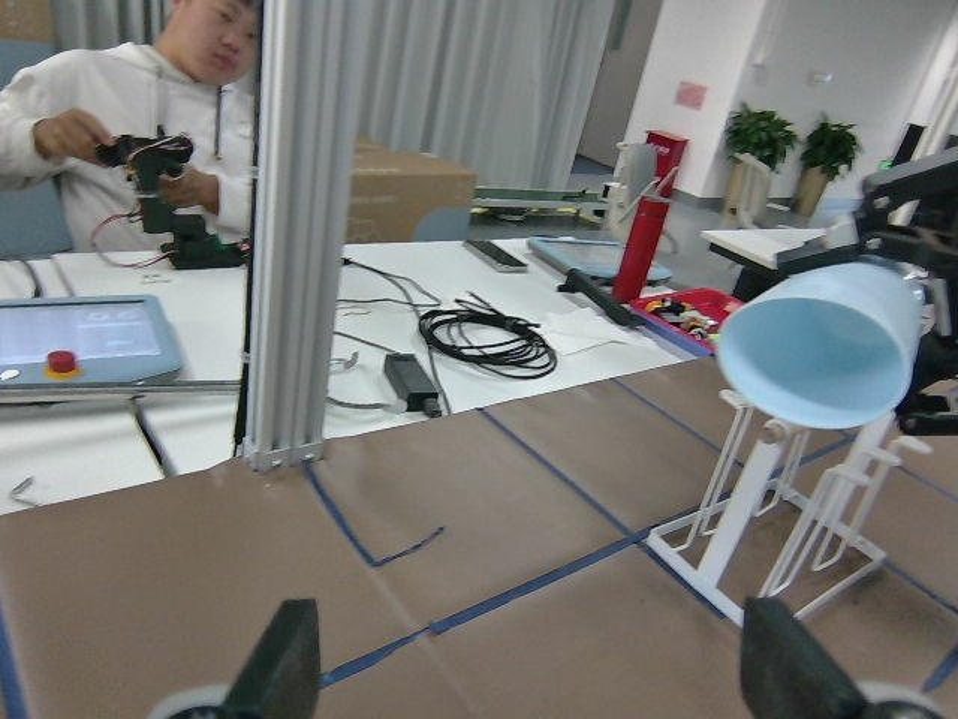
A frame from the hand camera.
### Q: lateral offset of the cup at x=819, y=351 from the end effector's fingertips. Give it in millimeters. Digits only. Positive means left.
-186

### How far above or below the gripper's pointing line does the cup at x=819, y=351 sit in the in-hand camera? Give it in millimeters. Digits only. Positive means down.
-35

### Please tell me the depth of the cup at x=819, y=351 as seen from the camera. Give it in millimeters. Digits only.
412

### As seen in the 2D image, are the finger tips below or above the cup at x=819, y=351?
below

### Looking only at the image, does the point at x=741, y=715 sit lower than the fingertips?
yes

